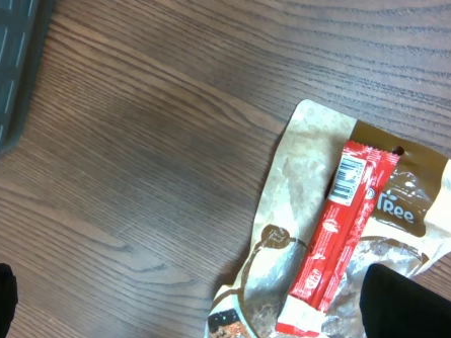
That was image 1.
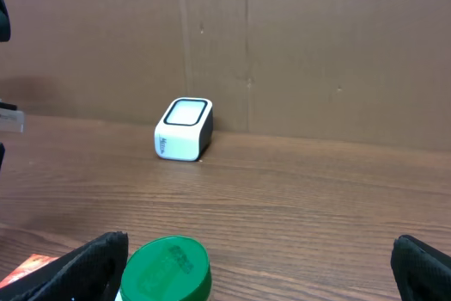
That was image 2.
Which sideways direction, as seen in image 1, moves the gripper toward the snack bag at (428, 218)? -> Right.
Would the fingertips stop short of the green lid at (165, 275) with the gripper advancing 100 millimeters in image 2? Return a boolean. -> False
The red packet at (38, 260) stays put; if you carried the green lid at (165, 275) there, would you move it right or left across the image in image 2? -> Left.
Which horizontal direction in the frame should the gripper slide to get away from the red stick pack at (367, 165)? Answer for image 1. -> Left.
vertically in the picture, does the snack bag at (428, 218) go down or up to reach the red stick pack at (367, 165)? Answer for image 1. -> Up.
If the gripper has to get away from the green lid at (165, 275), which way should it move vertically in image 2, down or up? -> Up.
